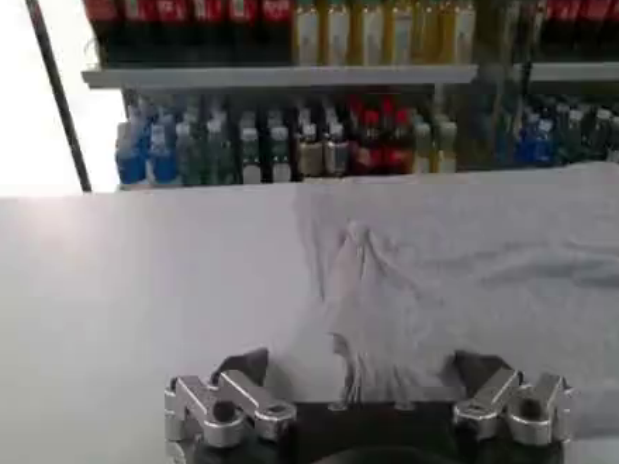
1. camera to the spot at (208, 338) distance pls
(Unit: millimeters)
Around 241 millimetres
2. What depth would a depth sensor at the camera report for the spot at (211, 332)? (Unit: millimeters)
Around 244 millimetres
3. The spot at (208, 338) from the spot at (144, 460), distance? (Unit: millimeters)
Around 69 millimetres
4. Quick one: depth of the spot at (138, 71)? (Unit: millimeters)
Around 1024 millimetres
